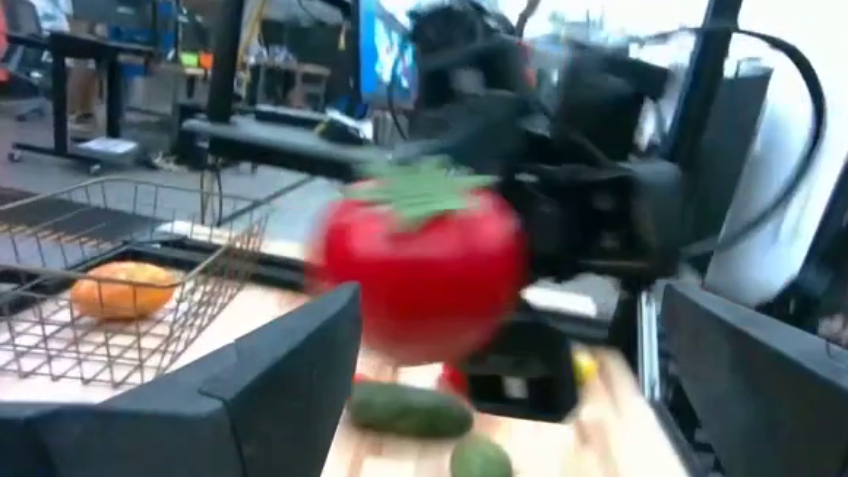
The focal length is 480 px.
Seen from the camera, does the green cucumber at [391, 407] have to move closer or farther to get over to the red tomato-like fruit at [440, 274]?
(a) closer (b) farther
(a) closer
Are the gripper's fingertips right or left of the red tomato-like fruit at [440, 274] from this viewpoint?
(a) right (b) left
(a) right
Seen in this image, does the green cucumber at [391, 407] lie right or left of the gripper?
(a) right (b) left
(b) left
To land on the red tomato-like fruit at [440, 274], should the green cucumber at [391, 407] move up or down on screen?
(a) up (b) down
(a) up
